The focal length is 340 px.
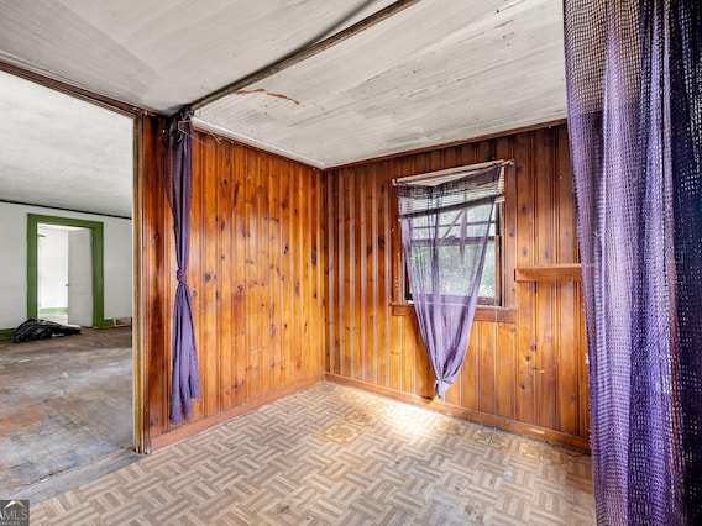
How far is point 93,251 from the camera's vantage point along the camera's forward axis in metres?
7.34

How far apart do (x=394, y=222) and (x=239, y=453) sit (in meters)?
2.39

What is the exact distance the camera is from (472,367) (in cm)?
300

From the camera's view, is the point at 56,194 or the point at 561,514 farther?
the point at 56,194

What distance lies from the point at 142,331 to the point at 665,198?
9.28ft

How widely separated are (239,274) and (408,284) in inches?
63.8

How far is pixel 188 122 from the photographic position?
93.4 inches

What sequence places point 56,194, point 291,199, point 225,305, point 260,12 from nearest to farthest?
point 260,12 → point 225,305 → point 291,199 → point 56,194

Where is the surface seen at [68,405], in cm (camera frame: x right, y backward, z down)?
(-270, -319, 136)

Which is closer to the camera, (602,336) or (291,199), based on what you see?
(602,336)

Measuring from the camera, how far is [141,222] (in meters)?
2.40

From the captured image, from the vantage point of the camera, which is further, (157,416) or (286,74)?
(157,416)

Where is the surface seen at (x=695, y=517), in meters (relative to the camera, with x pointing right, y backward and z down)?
(0.81, -0.81, 0.60)

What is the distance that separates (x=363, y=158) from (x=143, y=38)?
7.41ft

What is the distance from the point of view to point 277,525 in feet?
5.82

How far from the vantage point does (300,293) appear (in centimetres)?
373

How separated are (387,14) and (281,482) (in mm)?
2571

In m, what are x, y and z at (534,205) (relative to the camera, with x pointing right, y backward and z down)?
(1.46, -2.72, -0.46)

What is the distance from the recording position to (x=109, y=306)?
296 inches

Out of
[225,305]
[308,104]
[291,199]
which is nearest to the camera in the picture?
[308,104]

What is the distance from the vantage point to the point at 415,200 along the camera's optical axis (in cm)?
319

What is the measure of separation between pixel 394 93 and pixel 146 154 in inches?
71.4

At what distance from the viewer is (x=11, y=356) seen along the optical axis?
16.3 ft
